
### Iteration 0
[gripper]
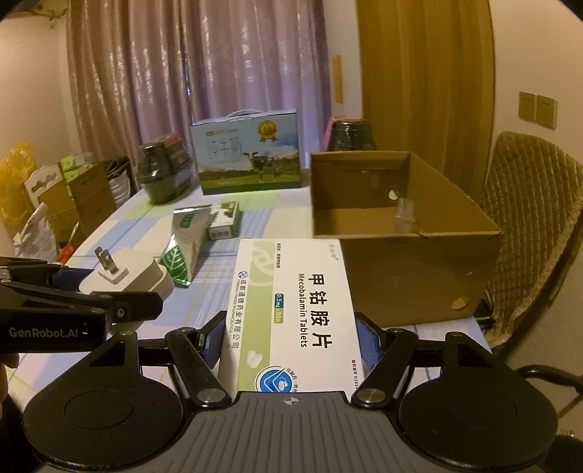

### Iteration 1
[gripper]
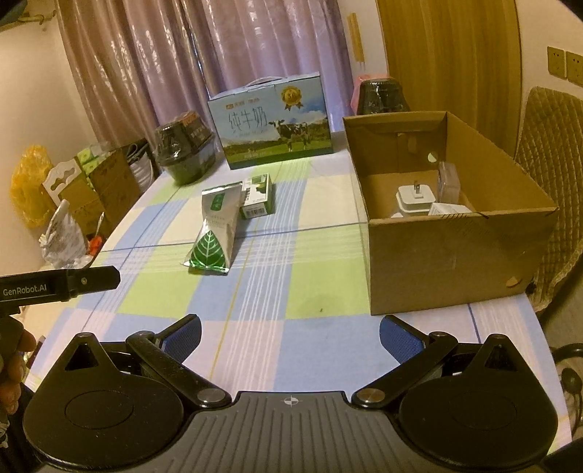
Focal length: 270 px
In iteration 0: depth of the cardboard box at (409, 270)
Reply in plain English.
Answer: 25.7 cm from the camera.
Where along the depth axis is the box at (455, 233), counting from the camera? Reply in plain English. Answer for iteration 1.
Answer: Maybe 20.4 cm.
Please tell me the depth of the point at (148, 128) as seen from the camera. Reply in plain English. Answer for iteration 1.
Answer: The point at (148, 128) sits about 144.7 cm away.
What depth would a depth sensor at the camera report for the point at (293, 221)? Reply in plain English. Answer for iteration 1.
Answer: Depth: 46.2 cm.
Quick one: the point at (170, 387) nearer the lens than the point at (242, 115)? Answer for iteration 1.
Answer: yes
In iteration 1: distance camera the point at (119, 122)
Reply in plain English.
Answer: Somewhere near 149.2 cm.
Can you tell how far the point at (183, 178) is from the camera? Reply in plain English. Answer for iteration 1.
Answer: Approximately 67.6 cm.
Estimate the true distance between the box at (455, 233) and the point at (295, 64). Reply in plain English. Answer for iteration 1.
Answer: Straight line: 142.9 cm.
